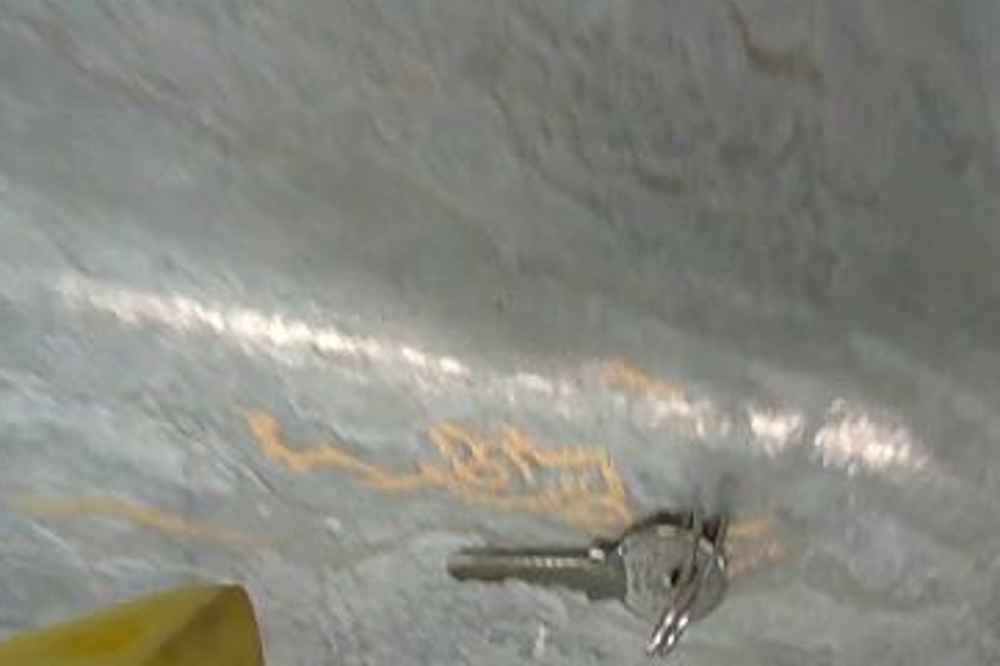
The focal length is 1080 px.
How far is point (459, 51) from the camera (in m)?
0.140
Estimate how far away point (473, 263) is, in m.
0.147
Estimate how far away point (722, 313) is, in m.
0.146
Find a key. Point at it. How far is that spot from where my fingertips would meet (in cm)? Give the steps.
Where the fingertips would meet: pixel (663, 632), depth: about 9.4 cm
Key: pixel (661, 562), depth: about 15.1 cm
Ahead = object depth - fingertip depth = 15.1 - 9.4 = 5.7 cm
Right of the fingertips: about 0.0 cm
Down from the fingertips: about 1.2 cm
Straight-line distance = sqrt(ahead^2 + right^2 + down^2) = sqrt(5.7^2 + 0.0^2 + 1.2^2) = 5.8 cm
